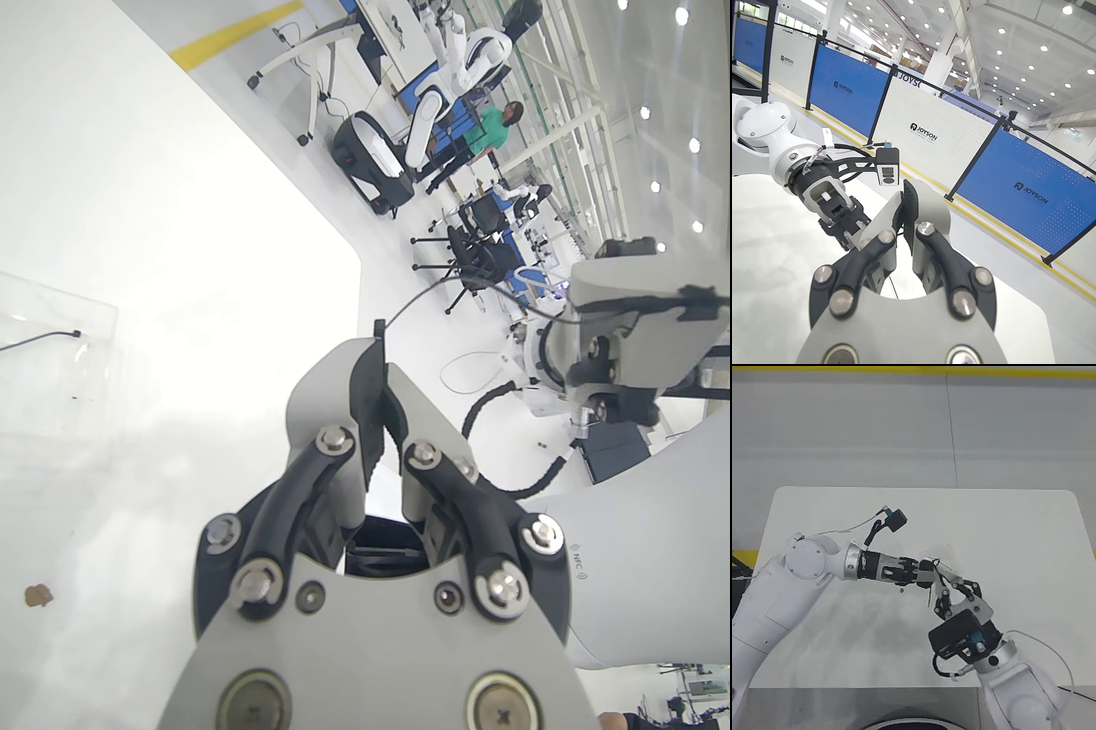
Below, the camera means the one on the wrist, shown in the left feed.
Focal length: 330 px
[request] the camera and the small brown crumb at pixel (38, 595) more than 0.08 m apart?
[reply] yes
[request] The spot at (705, 63) to the small brown crumb at pixel (38, 595), how far (meters)? Just the number.
[reply] 6.24
[request] camera to the spot at (76, 481) distance pls
In meters, please. Just the number.
[reply] 0.21
[request] Distance of the spot at (210, 490) from the lens (meters)? Just the number.
[reply] 0.27
[request] Which one is less deep in the scene, the spot at (705, 63) or the spot at (601, 60)?
[reply] spot at (705, 63)
[request] Depth-wise, which is further back, the spot at (699, 51) or the spot at (465, 552)?
[reply] spot at (699, 51)
